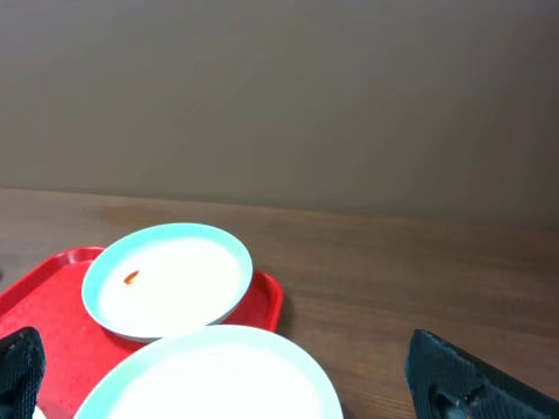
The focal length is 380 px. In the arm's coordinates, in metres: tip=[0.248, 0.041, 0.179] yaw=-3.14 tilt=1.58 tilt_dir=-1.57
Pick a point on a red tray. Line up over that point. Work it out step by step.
Red tray: at (40, 303)
Spot straight below the gripper: below the image
Gap right in the image ≈ -0.213 m
Gap up in the image ≈ 0.263 m
Image right, in the arm's axes = (cos(yaw), sin(yaw)) = (cos(-3.14), sin(-3.14)) = (-1.000, -0.002)
Image up, in the arm's axes = (-sin(yaw), cos(yaw)) = (0.002, -1.000)
Move = gap right × image right + gap up × image up = -0.213 × (-1.000, -0.002) + 0.263 × (0.002, -1.000) = (0.214, -0.263) m
Goal = tip + move = (0.248, 0.041) + (0.214, -0.263) = (0.462, -0.222) m
Distance to move = √(0.214² + (-0.263)²) = 0.339 m
Lined up before moving (within 0.02 m)? 0.339 ≥ 0.02, so no
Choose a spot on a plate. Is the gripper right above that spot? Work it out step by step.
Plate: at (230, 371)
Spot straight below the gripper: below the image
Gap right in the image ≈ -0.003 m
Gap up in the image ≈ 0.150 m
Image right, in the arm's axes = (cos(yaw), sin(yaw)) = (cos(-3.14), sin(-3.14)) = (-1.000, -0.002)
Image up, in the arm's axes = (-sin(yaw), cos(yaw)) = (0.002, -1.000)
Move = gap right × image right + gap up × image up = -0.003 × (-1.000, -0.002) + 0.150 × (0.002, -1.000) = (0.003, -0.150) m
Goal = tip + move = (0.248, 0.041) + (0.003, -0.150) = (0.251, -0.109) m
Distance to move = √(0.003² + (-0.150)²) = 0.150 m
Lined up (within 0.02 m)? 0.150 ≥ 0.02, so no
